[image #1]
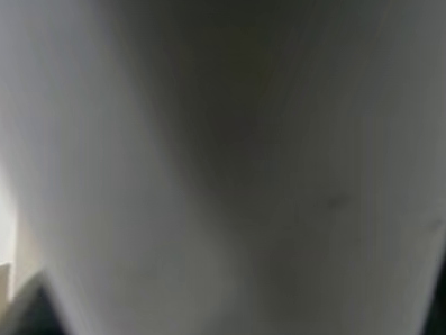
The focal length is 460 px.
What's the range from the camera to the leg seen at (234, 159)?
approximately 6.7 centimeters
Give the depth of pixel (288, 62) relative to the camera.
approximately 6.9 centimeters
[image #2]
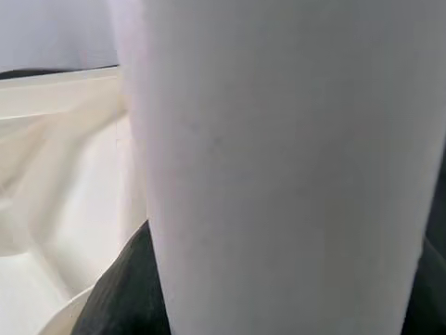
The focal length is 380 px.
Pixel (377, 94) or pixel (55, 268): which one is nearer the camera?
pixel (377, 94)
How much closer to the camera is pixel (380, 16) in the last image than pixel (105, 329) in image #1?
2.9 centimeters
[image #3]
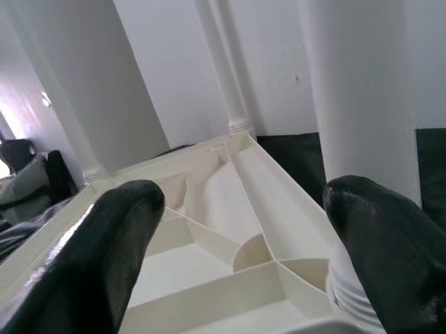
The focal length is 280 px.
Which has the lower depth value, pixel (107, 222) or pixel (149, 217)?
pixel (107, 222)
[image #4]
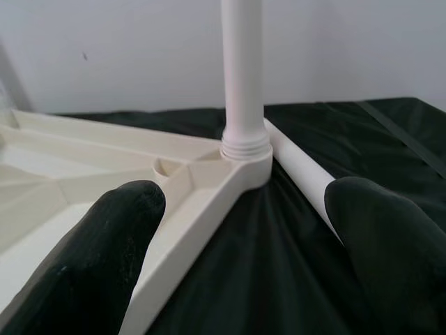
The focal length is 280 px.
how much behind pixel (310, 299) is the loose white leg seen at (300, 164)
approximately 9.9 centimeters
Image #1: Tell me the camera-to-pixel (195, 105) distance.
approximately 6.7 centimeters
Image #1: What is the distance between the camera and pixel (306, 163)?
approximately 6.8 centimeters
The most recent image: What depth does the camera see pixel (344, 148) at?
approximately 37.1 centimeters
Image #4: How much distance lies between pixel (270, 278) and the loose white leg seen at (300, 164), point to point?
approximately 12.2 centimeters
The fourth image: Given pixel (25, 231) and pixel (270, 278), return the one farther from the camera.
pixel (25, 231)
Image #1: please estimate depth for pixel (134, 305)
approximately 7.2 centimeters
